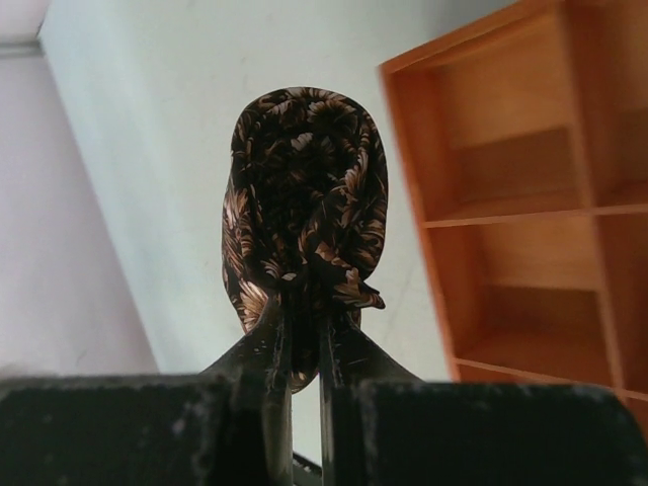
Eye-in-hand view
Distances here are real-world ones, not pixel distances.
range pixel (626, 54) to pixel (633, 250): 3.4 inches
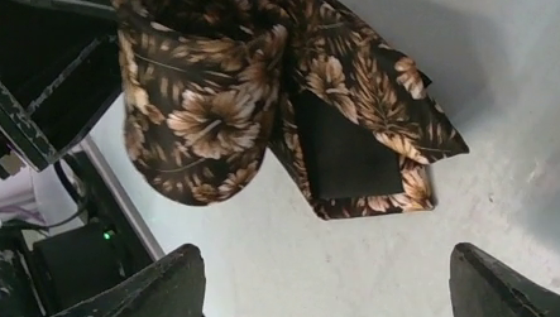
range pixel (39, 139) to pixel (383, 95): 5.2 inches
